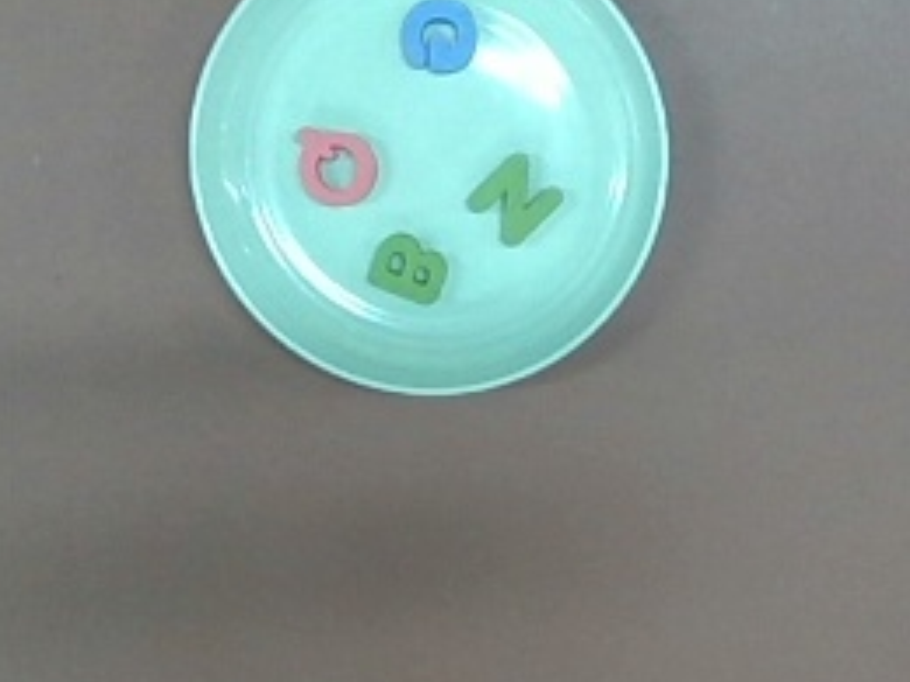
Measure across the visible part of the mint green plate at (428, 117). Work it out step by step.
True size ≈ 19.8 cm
Opposite edges: (190, 153), (666, 153)
Size in the image = 666 − 190 = 476 px
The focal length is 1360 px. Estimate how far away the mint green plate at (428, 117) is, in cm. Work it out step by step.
Depth = focal length × true size ÷ size in the image = 1360 × 19.8 ÷ 476 = 56.6 cm
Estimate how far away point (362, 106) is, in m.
0.578
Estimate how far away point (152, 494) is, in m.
0.609
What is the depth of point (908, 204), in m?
0.586
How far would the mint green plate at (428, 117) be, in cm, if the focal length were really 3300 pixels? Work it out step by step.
Depth = focal length × true size ÷ size in the image = 3300 × 19.8 ÷ 476 = 137.3 cm
